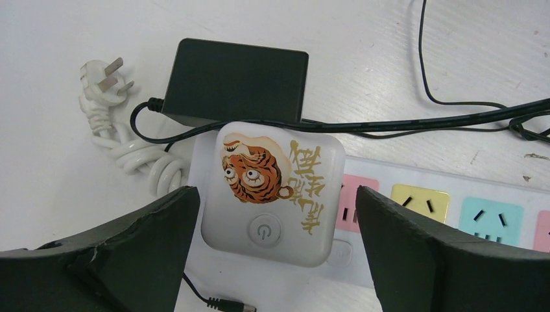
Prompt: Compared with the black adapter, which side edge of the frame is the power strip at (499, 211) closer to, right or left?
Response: Right.

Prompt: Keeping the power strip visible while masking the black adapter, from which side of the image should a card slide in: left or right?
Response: Left.

